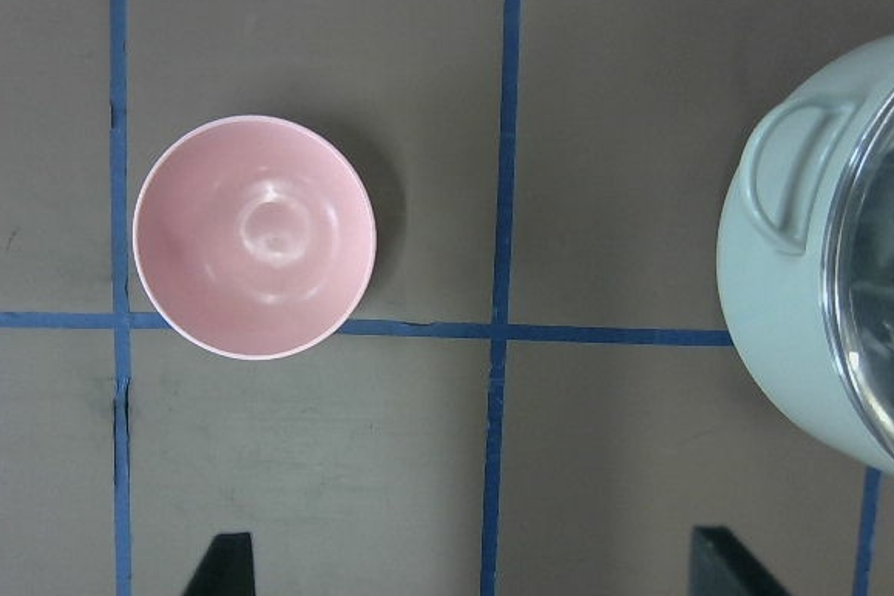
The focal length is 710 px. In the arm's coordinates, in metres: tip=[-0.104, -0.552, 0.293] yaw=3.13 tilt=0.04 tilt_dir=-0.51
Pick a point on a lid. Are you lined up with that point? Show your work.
Lid: pixel (849, 286)
Where the gripper would land: (447, 341)
Gap right in the picture: about 0.179 m
Gap up in the picture: about 0.044 m
Picture right, in the arm's axes = (cos(yaw), sin(yaw)) = (cos(3.13), sin(3.13)) = (-1.000, 0.012)
Picture up, in the arm's axes = (-sin(yaw), cos(yaw)) = (-0.012, -1.000)
Move = gap right * picture right + gap up * picture up = 0.179 * (-1.000, 0.012) + 0.044 * (-0.012, -1.000) = (-0.180, -0.042) m
New position = tip + move = (-0.104, -0.552) + (-0.180, -0.042) = (-0.284, -0.594) m
Length of the move = sqrt((-0.180)^2 + (-0.042)^2) = 0.185 m
Lined up (within 0.02 m)? 0.185 >= 0.02, so no
